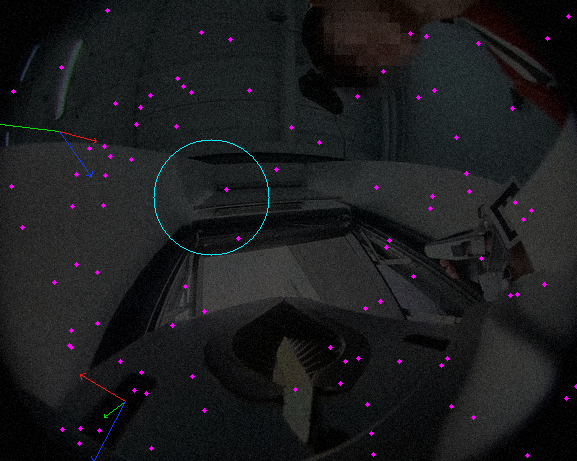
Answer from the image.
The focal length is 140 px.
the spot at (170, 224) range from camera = 324 millimetres
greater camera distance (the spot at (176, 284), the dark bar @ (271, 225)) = The dark bar @ (271, 225)
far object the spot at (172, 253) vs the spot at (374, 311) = The spot at (374, 311)
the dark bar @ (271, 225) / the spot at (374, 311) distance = 527 millimetres
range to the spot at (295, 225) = 547 millimetres
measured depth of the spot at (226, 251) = 492 millimetres
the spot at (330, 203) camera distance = 793 millimetres
